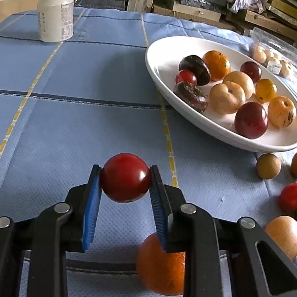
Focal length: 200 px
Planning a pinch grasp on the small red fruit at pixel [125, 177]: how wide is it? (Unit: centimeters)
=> Around 2.9 centimeters, I'd say.
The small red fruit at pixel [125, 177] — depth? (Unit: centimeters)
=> About 10.5 centimeters from the camera.
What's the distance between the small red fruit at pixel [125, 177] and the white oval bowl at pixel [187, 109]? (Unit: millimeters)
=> Approximately 98 millimeters.
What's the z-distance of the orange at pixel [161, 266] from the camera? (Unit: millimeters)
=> I'd estimate 81 millimeters.
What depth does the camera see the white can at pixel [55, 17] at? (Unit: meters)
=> Around 0.281 meters.
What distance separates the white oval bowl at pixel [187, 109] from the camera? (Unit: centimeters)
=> The camera is 17.4 centimeters from the white oval bowl at pixel [187, 109].
